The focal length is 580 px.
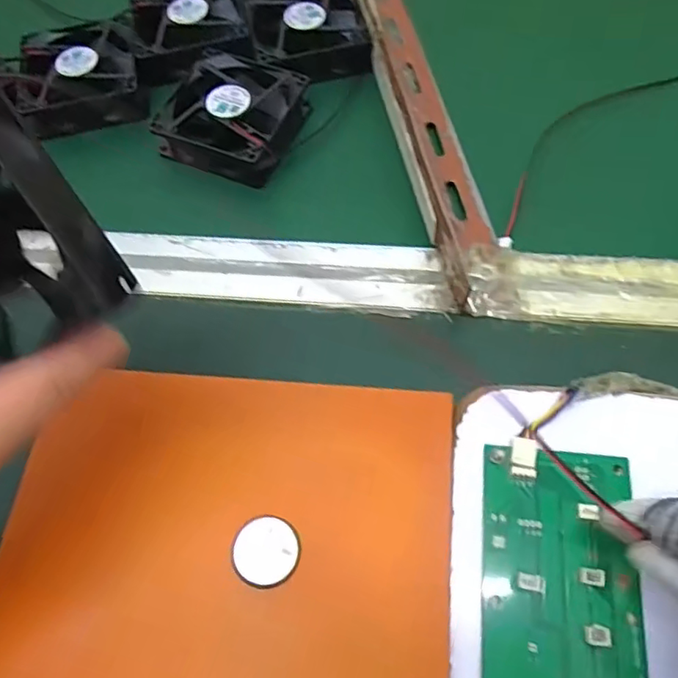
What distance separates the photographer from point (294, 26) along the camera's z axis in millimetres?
403

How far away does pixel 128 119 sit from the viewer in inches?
16.12

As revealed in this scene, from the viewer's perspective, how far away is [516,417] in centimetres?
27.9

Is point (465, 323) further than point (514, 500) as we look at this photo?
Yes

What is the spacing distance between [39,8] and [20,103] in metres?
0.132

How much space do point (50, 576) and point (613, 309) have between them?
1.023 ft

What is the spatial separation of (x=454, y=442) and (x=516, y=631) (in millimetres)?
83

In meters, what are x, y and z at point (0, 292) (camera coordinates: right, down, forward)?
(-0.107, -0.015, 0.183)

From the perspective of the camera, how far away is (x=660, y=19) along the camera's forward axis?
0.512 metres

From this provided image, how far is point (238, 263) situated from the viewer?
345 mm

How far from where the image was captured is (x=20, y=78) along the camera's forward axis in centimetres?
39.0

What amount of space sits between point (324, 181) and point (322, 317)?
119 millimetres

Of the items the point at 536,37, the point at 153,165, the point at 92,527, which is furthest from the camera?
the point at 536,37

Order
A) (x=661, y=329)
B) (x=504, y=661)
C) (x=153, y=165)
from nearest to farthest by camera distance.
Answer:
(x=504, y=661)
(x=661, y=329)
(x=153, y=165)

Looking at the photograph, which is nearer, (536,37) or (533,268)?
(533,268)

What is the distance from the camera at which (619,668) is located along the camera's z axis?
0.762 ft

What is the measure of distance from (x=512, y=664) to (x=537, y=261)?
20.9 cm

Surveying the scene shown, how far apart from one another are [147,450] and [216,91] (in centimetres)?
24.0

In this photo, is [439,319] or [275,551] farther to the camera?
[439,319]

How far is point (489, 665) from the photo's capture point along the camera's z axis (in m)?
0.237

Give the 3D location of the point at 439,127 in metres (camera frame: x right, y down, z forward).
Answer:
(0.067, -0.141, 0.385)

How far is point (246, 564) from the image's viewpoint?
25.1 centimetres

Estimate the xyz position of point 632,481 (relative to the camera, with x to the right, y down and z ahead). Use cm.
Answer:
(13.4, 6.5, 26.3)
